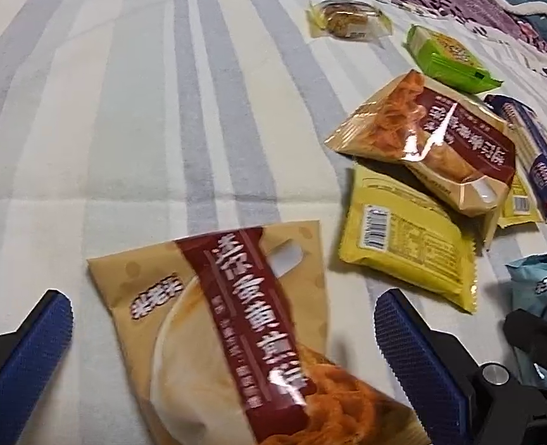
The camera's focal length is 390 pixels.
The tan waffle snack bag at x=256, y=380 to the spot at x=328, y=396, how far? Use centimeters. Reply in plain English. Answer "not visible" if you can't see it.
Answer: Straight-line distance, the tan waffle snack bag at x=256, y=380 to the spot at x=328, y=396: 1.9 cm.
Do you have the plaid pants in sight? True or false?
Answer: false
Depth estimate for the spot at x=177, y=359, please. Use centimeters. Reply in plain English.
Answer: The distance from the camera to the spot at x=177, y=359 is 9.9 cm.
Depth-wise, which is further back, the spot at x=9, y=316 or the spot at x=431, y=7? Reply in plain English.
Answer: Comparing how far the spot at x=9, y=316 and the spot at x=431, y=7 are from the camera, the farther is the spot at x=431, y=7.
